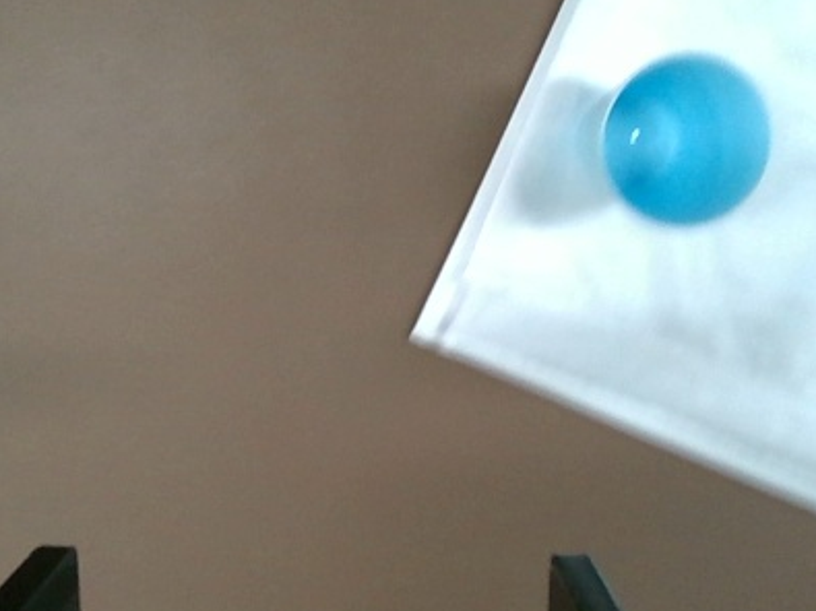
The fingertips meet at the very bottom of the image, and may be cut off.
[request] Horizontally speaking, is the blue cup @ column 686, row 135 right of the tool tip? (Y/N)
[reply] Y
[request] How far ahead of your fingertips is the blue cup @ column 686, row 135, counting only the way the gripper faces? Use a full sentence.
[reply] The remaining forward travel before the fingers are even with the blue cup @ column 686, row 135 is 25.7 cm.
